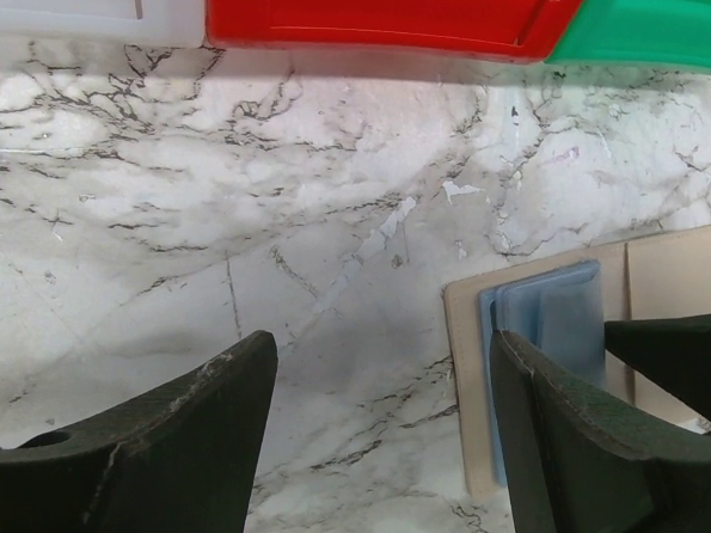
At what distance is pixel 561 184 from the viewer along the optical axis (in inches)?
9.23

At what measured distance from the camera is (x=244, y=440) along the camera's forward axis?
0.12m

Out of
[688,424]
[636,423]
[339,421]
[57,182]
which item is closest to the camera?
[636,423]

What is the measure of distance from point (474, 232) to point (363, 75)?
78 mm

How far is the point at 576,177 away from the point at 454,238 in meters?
0.07

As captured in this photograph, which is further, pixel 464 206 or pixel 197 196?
pixel 464 206

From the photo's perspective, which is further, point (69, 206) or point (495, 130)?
point (495, 130)

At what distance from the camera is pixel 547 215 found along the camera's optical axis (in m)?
0.23

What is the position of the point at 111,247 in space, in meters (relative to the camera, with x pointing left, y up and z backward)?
(0.077, 0.006, -0.173)

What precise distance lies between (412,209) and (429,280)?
0.100ft

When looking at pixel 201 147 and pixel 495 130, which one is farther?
pixel 495 130

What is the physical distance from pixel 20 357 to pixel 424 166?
0.15 metres

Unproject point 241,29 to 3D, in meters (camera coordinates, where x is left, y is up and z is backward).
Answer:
(0.031, 0.065, -0.147)

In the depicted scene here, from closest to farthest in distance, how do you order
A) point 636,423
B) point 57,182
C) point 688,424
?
1. point 636,423
2. point 57,182
3. point 688,424

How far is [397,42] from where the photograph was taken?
0.16m

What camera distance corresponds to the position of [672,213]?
0.867 feet

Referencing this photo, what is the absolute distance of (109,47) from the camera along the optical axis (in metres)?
0.17

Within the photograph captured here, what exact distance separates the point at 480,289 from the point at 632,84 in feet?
0.43

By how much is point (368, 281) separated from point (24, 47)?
0.13 m

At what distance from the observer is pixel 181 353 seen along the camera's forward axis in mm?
184

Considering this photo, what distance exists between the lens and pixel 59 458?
6.2cm

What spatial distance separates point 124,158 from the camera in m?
0.17

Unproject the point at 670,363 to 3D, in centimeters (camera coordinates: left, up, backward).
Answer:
(-13.3, -4.1, -20.4)
